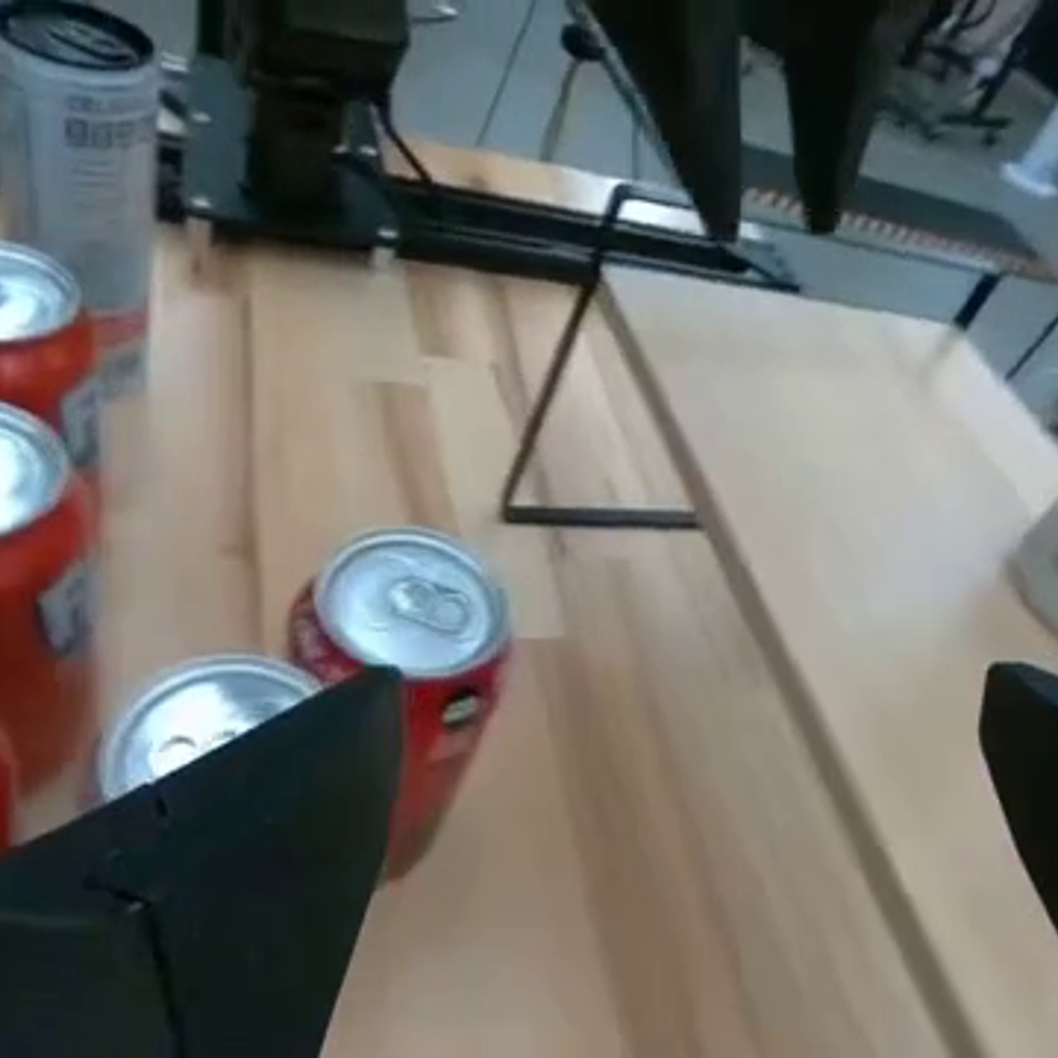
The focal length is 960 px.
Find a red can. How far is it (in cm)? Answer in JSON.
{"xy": [398, 606], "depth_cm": 26.6}
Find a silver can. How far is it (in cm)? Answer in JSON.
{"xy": [72, 57], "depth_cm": 35.2}
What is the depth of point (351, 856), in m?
0.090
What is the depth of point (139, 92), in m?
0.369
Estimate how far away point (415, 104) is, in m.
2.585
